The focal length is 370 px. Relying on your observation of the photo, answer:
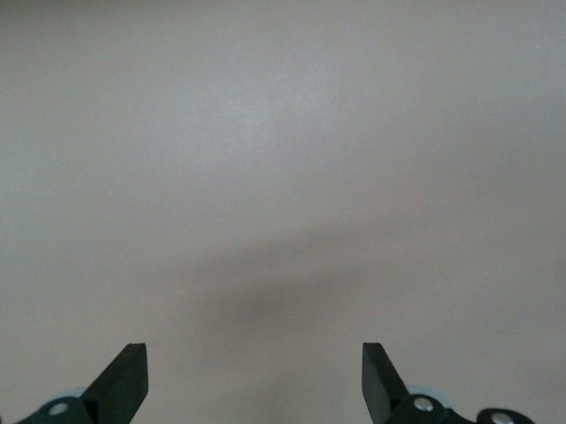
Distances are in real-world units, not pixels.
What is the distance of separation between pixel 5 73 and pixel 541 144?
0.822 meters

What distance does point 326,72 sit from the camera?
54.6 cm

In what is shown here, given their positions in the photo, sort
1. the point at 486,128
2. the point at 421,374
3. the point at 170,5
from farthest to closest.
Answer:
the point at 421,374 → the point at 486,128 → the point at 170,5

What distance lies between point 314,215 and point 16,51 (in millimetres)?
504

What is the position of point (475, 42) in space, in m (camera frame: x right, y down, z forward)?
(0.289, -0.256, 0.548)

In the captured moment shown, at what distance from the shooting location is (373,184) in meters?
0.570

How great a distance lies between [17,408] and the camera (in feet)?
1.957

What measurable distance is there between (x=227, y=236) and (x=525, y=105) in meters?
0.503

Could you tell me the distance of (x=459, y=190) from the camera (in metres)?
0.576

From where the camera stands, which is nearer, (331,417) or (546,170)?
(546,170)

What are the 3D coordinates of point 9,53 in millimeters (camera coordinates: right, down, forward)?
(-401, -234, 527)

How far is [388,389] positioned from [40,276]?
62.0 cm

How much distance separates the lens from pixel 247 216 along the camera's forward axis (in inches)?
22.42

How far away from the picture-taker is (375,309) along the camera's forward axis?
59.6 cm

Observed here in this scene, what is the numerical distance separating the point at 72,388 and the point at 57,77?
496 millimetres

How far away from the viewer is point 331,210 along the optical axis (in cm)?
57.3

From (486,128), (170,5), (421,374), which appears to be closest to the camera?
(170,5)

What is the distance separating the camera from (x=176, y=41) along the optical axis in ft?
1.747

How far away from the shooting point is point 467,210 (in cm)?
58.0

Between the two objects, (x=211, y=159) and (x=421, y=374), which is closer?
(x=211, y=159)

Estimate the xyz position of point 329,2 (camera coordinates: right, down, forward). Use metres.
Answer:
(0.068, -0.309, 0.533)

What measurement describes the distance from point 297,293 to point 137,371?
46.0 centimetres

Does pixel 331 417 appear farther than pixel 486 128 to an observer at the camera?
Yes
